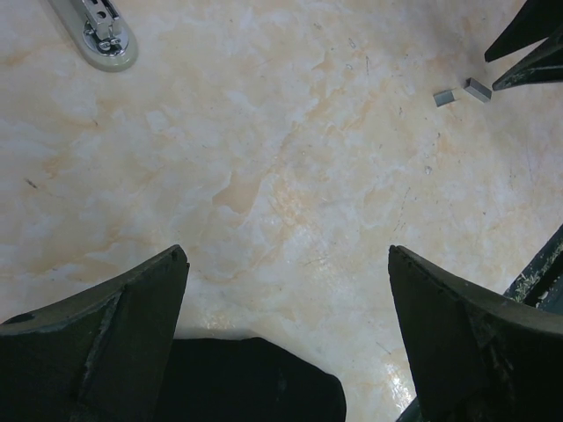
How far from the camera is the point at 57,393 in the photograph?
6.8 centimetres

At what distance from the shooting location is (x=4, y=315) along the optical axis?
0.665 feet

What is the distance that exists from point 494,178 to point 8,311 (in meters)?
0.456

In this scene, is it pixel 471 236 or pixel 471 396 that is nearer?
pixel 471 396

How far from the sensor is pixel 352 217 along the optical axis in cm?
30.7

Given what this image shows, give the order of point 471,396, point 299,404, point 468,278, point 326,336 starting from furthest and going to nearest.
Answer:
1. point 468,278
2. point 326,336
3. point 299,404
4. point 471,396

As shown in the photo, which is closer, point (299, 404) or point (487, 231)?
point (299, 404)

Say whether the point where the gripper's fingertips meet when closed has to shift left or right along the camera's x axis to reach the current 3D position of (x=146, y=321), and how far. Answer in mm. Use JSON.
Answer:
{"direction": "left", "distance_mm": 45}

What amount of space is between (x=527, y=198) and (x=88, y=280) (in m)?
0.463

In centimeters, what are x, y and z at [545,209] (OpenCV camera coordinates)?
(32.1, -0.2, 42.0)

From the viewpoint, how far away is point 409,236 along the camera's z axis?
33.0cm

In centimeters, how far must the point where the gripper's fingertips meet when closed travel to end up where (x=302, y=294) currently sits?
14.0

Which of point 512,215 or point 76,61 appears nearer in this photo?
point 76,61

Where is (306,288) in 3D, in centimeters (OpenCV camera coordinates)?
(1.7, 6.3, 28.2)

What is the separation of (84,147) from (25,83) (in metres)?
0.052

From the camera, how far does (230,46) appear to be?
0.279m

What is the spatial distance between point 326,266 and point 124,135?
0.186 meters

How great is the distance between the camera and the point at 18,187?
21.2 cm

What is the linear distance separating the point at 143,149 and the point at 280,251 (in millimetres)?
127

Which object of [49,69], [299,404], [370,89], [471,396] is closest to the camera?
[471,396]

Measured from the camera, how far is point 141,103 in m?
0.247

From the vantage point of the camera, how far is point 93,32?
231mm

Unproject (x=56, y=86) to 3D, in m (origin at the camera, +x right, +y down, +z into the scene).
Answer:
(-0.153, -0.083, 0.227)

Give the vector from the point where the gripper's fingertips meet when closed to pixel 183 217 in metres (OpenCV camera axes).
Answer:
(-0.076, -0.015, 0.101)

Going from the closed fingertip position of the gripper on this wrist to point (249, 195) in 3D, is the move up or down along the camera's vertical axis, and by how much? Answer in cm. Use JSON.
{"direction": "up", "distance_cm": 3.2}

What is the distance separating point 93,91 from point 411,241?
0.293 metres

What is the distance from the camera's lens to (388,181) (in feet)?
1.076
